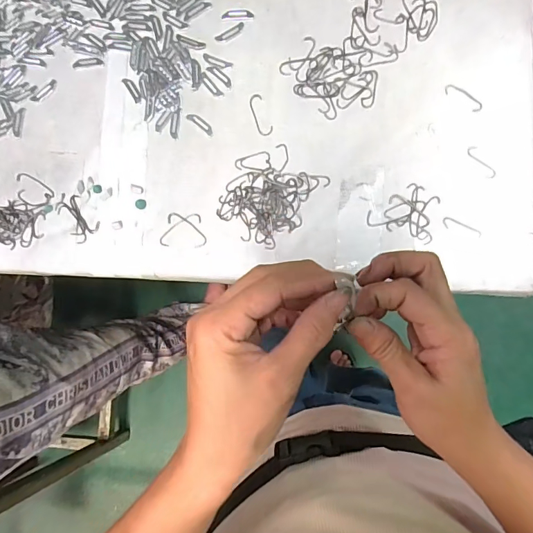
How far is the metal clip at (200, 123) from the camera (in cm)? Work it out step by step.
Endpoints: (187, 114), (212, 134)
Physical span: about 3.5 cm
Span in the image = sqrt((212 - 187)^2 + (134 - 114)^2) = 32 px
Focal length: about 420 px
Depth = focal length * physical span / span in the image = 420 * 3.5 / 32 = 45.9 cm
